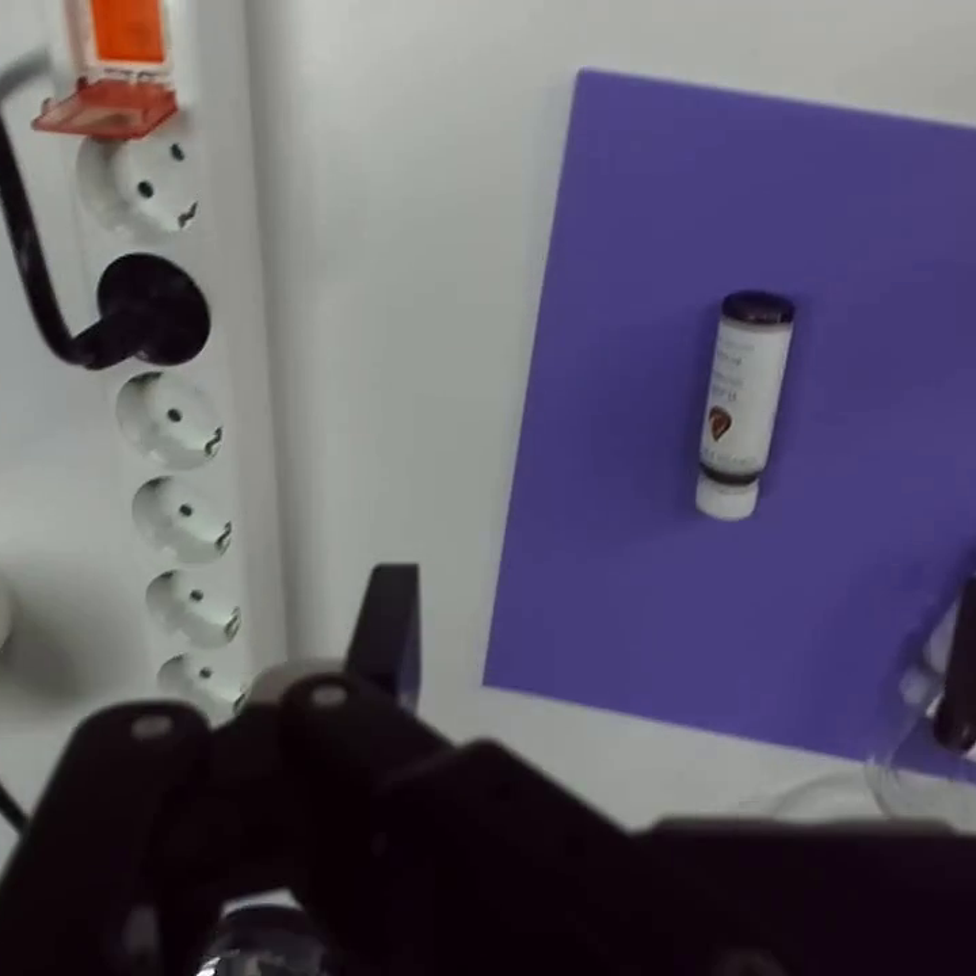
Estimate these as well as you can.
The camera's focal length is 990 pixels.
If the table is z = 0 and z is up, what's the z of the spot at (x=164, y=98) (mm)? about 37mm
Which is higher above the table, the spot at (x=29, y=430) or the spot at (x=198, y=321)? the spot at (x=198, y=321)
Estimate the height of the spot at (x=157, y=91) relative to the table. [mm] about 35mm
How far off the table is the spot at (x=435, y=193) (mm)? about 0mm
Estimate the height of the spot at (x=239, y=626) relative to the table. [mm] about 34mm
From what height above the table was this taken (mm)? about 341mm
